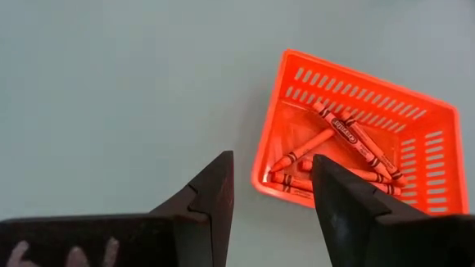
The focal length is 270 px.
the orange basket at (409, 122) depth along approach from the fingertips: 126 mm.
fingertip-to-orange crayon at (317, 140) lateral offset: Right by 47 mm.
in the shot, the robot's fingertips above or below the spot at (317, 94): Below.
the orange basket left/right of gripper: Right.
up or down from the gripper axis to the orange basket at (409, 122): Down.
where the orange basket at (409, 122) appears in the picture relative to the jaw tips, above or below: Above.
